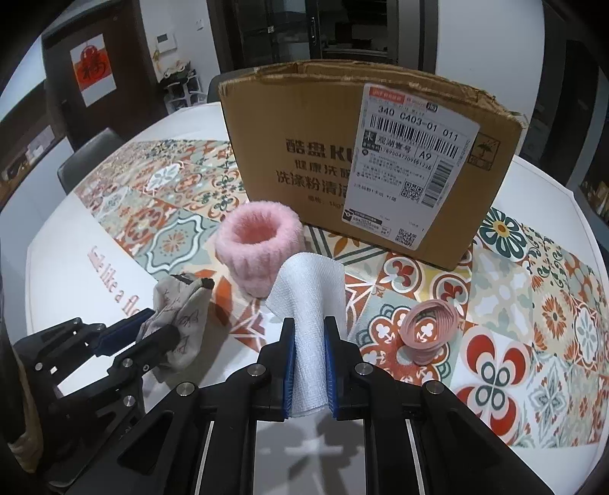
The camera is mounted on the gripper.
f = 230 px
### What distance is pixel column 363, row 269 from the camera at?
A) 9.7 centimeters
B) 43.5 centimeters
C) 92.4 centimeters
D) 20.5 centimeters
D

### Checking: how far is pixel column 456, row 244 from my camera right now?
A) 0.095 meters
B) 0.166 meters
B

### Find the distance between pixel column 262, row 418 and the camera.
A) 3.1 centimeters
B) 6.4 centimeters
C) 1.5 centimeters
B

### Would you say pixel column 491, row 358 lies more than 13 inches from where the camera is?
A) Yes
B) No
B

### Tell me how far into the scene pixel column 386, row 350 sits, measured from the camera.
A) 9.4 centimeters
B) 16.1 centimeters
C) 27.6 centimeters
B

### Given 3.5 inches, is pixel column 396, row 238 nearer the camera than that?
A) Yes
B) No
B

